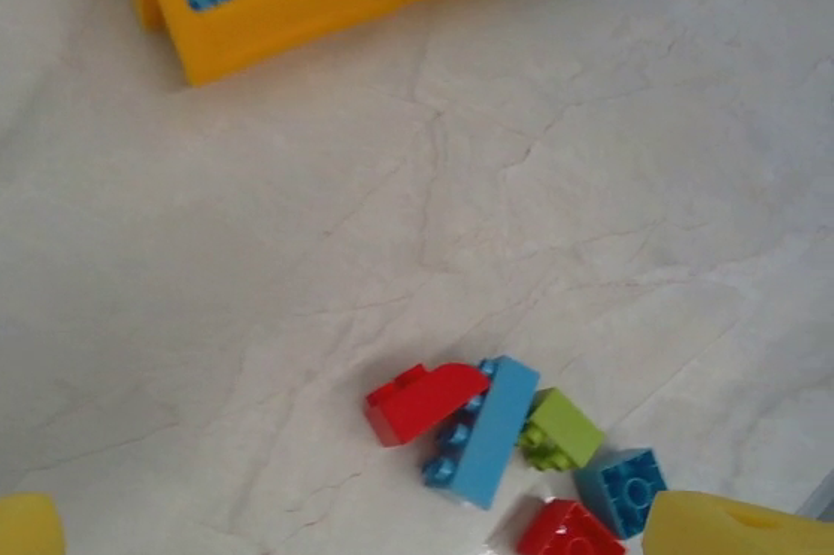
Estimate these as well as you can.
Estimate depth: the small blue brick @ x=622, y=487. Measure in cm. It's about 26 cm away.
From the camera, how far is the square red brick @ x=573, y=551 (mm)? The camera is 248 mm from the square red brick @ x=573, y=551.
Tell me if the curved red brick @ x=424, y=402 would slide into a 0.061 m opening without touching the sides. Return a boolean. true
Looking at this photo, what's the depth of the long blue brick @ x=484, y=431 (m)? I'd estimate 0.24 m.
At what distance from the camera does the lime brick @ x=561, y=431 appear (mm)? 252 mm from the camera.
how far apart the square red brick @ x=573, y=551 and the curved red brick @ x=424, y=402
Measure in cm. That's roughly 9 cm.
